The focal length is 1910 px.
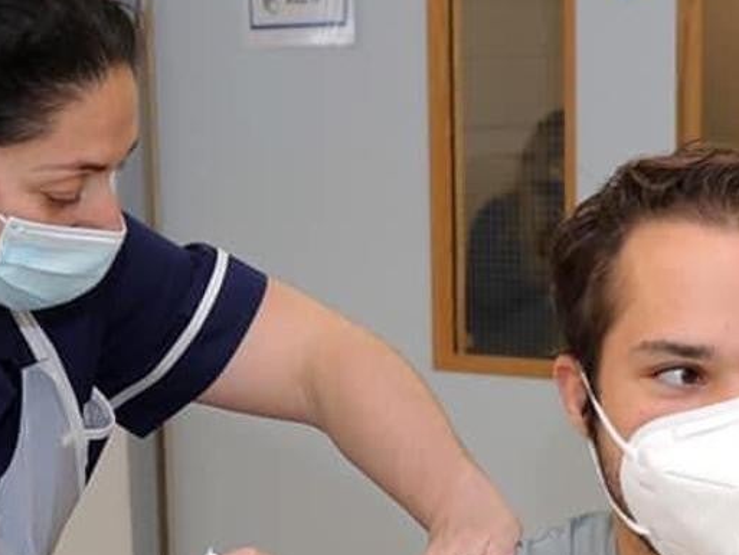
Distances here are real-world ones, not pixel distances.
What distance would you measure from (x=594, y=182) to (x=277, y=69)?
615 millimetres

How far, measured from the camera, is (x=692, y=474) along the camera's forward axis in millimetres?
1381

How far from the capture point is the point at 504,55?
2.83 meters

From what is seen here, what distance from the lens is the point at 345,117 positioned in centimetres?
303

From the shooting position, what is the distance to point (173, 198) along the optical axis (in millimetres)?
3258

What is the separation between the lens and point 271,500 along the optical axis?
3215 mm

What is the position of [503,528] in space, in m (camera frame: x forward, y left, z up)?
(1.68, -0.12, -0.22)

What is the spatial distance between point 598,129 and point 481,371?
1.42 feet

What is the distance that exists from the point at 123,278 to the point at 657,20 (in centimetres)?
110

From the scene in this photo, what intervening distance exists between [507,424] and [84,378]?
124 cm

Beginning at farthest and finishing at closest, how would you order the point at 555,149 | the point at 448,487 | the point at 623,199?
the point at 555,149 → the point at 448,487 → the point at 623,199

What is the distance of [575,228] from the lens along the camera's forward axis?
154 cm

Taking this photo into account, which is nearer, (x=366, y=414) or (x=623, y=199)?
(x=623, y=199)

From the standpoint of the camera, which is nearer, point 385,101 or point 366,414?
point 366,414

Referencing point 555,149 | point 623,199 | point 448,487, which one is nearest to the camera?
point 623,199

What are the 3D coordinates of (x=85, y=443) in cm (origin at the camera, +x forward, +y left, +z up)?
(174, 26, -15)

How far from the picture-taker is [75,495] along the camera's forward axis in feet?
5.73

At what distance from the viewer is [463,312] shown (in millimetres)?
2956

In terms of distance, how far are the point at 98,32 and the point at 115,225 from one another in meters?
0.17

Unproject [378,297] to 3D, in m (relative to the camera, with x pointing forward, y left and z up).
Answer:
(3.04, -0.01, -0.03)

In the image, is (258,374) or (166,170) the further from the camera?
(166,170)

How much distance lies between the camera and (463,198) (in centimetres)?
293

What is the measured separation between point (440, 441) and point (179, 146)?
59.8 inches
